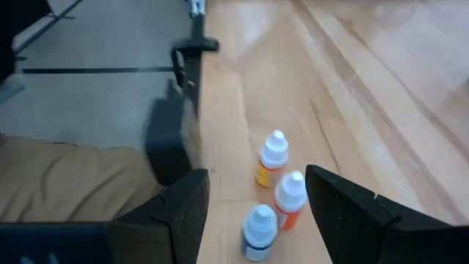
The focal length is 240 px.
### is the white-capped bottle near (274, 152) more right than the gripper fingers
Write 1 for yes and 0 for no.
1

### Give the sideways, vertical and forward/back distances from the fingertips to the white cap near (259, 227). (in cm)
About 0.1 centimetres to the right, 2.6 centimetres down and 0.6 centimetres back.

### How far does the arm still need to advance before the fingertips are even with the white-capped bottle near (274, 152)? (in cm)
3.9 centimetres.

